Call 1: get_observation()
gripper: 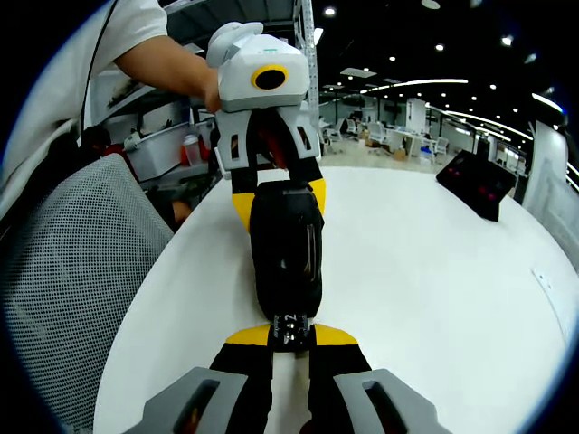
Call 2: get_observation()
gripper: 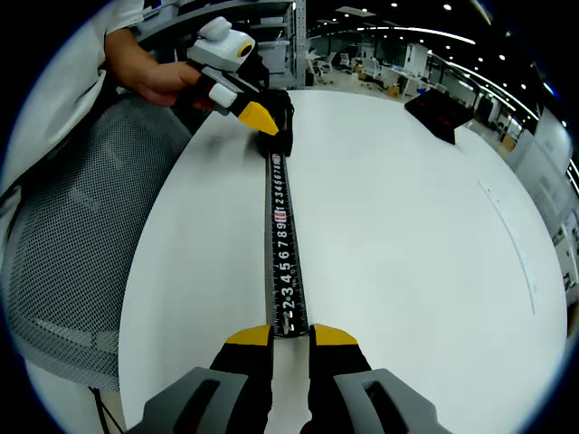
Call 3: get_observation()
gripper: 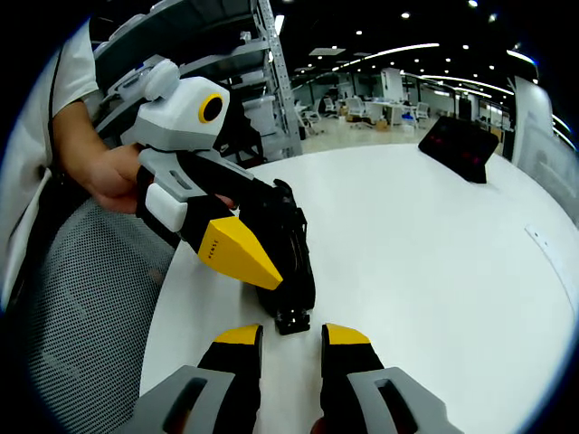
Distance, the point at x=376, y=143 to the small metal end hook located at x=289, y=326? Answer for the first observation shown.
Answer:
The distance is about 4958mm.
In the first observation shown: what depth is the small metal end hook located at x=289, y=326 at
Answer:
Roughly 118mm.
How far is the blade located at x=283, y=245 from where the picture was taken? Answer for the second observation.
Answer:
Approximately 160mm.
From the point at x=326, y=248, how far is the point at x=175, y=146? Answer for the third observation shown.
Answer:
Around 186mm.
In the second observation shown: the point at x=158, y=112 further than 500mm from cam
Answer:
no
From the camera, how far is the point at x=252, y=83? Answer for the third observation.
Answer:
1663mm or so.
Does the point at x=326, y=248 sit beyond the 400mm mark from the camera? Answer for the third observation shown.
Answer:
no
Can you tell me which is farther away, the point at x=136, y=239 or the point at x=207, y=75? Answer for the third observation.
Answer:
The point at x=207, y=75, it's more distant.
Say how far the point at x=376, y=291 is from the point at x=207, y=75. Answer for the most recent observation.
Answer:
About 1347mm apart.
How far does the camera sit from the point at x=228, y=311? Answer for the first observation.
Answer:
The point at x=228, y=311 sits about 149mm away.
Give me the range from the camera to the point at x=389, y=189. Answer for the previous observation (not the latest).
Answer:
Roughly 214mm from the viewpoint.
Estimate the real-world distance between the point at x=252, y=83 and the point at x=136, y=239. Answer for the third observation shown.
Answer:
Around 2221mm, point to point.
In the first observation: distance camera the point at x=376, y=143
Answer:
Close to 4053mm.
